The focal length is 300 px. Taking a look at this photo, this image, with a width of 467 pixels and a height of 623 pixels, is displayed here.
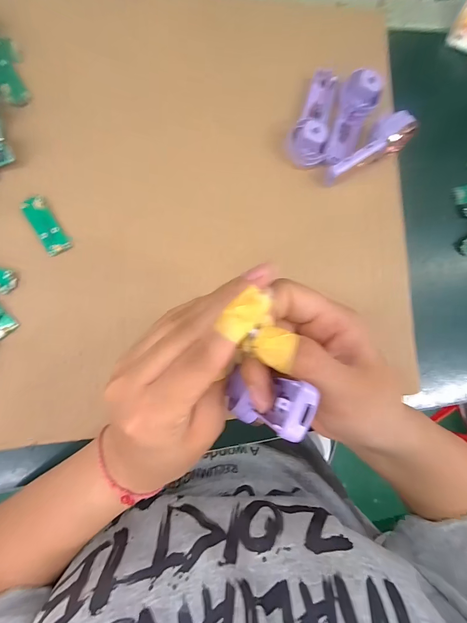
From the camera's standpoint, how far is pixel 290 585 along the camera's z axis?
7.05 inches

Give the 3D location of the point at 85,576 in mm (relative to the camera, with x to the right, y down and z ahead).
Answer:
(-92, 165, 187)

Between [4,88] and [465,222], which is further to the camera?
[465,222]

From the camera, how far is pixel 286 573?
0.18 meters

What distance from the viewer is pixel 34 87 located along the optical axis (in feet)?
0.83

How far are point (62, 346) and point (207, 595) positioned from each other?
200 millimetres

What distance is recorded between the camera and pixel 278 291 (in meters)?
0.15

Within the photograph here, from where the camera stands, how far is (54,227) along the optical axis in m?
0.25

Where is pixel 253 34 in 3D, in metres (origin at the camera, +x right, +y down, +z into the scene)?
(0.020, -0.281, 0.304)

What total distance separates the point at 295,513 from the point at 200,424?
13.7cm

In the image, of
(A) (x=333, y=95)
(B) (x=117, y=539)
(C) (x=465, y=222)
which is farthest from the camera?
(C) (x=465, y=222)

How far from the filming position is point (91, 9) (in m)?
0.26

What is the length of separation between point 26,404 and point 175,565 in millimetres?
164

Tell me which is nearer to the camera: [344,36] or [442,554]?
[442,554]

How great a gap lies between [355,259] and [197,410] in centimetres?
22.0

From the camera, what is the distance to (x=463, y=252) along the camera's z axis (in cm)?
32.2

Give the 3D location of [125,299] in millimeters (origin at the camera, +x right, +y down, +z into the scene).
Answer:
(-95, -10, 264)

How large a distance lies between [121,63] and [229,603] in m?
0.41

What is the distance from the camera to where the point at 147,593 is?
0.562 ft

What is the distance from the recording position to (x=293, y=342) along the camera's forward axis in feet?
0.45

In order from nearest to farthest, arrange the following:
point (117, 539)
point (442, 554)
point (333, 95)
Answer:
1. point (117, 539)
2. point (442, 554)
3. point (333, 95)

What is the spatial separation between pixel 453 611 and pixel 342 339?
20.4 cm

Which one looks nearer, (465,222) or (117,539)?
(117,539)
